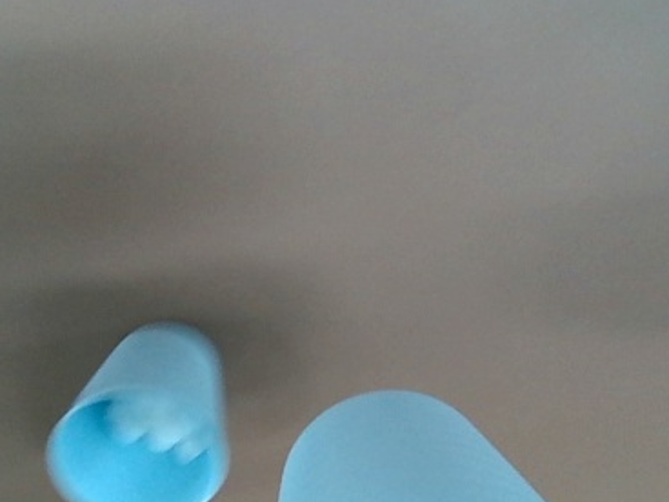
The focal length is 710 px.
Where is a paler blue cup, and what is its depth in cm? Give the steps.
Position in the image: (153, 455)
Opposite edges: (89, 384), (221, 483)
Size in the image = √((221 − 89)² + (483 − 384)²) = 165 px
Actual size ≈ 7.4 cm
Distance = focal length × actual size / size in the image = 710 × 7.4 / 165 = 31.8 cm
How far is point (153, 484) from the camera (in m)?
0.331
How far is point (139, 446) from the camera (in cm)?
34.3
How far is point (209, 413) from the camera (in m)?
0.331
